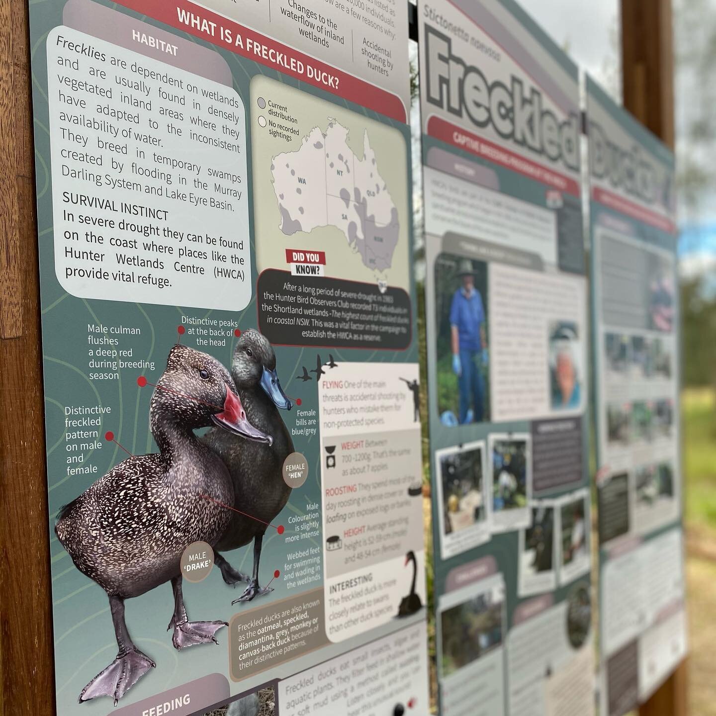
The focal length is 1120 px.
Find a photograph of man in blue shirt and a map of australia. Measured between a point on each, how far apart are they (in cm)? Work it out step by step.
Photograph of man in blue shirt: pixel (468, 344), depth ≈ 177.6 cm
Map of australia: pixel (336, 193), depth ≈ 148.1 cm
Offset across the image ≈ 28.4 cm
Depth offset = 177.6 − 148.1 = 29.5 cm
Distance = √(offset across the image² + depth offset²) = √(28.4² + 29.5²) = 40.9 cm
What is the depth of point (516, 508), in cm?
192.1
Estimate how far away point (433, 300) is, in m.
1.674
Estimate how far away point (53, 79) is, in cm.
116.5
